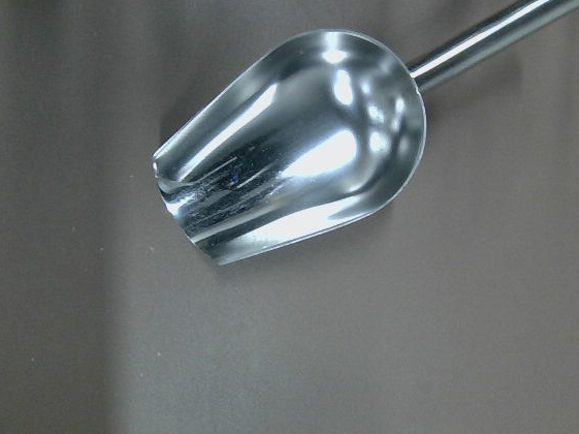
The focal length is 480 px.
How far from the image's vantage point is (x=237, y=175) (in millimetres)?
258

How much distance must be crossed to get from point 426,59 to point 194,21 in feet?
0.412

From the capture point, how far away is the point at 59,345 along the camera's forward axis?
27.6 centimetres

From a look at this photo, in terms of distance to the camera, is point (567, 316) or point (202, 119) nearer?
point (202, 119)

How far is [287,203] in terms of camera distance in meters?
0.260

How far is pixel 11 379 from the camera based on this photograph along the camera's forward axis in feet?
0.906

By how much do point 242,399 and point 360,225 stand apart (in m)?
0.128

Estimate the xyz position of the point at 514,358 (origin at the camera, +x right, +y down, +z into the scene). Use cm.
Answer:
(14.8, 9.3, 30.9)

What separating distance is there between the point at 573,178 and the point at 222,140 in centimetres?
22.1

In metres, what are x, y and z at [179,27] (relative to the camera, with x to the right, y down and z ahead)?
(-0.060, -0.103, 0.260)

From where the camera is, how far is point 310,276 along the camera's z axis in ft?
0.942

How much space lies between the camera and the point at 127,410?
0.938 feet

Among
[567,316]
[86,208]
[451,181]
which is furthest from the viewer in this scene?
[567,316]

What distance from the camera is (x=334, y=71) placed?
247 millimetres

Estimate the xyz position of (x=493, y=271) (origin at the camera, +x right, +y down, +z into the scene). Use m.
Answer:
(0.130, 0.034, 0.300)

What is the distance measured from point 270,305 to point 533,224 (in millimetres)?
173

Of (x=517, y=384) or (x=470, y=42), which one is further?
(x=517, y=384)

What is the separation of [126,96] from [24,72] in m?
0.053

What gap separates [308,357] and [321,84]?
0.162m

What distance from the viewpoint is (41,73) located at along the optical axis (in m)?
0.256

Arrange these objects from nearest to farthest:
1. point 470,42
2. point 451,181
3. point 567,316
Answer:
point 470,42
point 451,181
point 567,316

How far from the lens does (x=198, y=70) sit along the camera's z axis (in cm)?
26.5

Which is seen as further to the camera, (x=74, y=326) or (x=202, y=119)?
(x=74, y=326)
